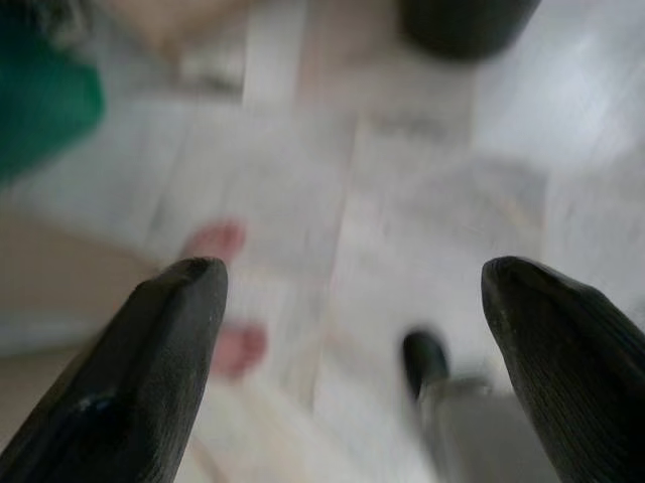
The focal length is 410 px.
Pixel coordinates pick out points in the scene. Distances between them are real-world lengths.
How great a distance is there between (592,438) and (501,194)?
663mm

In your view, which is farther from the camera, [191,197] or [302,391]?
[191,197]

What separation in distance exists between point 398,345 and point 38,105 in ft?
2.73

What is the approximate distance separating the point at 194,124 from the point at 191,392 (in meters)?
0.85

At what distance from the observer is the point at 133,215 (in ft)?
2.78

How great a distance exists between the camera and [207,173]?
82.3 centimetres

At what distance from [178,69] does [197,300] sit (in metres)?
0.92

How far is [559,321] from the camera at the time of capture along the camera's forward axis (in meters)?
0.07

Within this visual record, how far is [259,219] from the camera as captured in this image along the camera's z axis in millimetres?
763

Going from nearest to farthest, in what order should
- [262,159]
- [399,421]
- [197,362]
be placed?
[197,362]
[399,421]
[262,159]

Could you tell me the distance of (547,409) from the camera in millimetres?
74

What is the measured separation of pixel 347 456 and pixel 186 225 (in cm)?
51.6

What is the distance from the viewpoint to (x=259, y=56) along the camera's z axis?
0.84 metres

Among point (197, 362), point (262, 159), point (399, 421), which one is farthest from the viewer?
point (262, 159)

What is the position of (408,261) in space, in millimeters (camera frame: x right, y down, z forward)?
(140, 32, 678)

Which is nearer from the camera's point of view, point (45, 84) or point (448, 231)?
point (448, 231)

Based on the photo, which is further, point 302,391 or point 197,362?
point 302,391

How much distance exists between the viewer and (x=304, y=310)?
0.70m

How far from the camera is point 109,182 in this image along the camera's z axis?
0.87 metres

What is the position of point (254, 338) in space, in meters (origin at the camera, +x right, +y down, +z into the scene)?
(-0.122, 0.169, 0.708)

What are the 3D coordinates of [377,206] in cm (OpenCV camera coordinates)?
(9.2, -6.1, 70.7)

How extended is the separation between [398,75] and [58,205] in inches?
30.29

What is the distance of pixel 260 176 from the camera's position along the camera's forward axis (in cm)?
78.7
